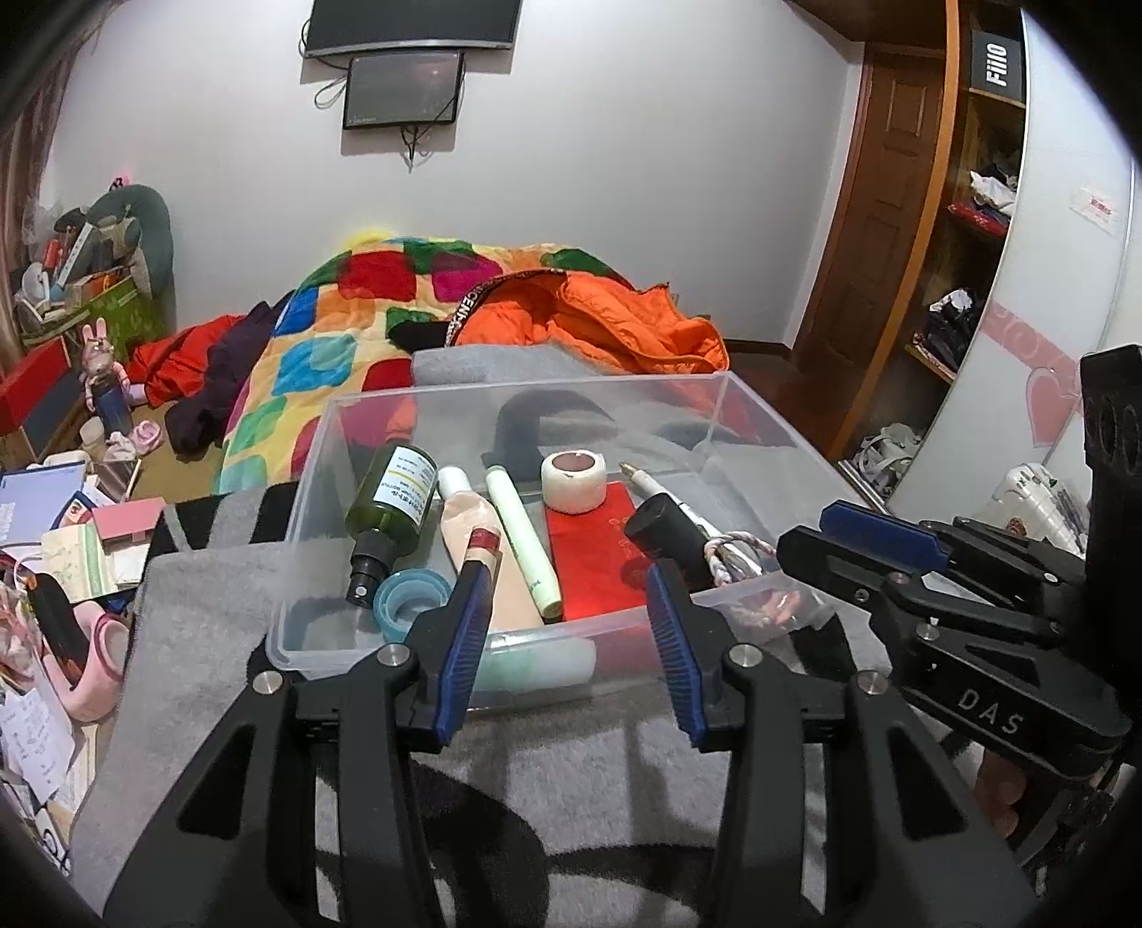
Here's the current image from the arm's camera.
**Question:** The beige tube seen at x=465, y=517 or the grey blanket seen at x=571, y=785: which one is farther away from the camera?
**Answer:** the beige tube

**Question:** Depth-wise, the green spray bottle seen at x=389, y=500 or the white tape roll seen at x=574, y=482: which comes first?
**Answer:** the green spray bottle

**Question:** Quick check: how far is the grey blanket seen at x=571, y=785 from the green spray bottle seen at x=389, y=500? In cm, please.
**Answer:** roughly 15.6 centimetres

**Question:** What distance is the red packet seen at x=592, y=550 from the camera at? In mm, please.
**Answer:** roughly 227 millimetres

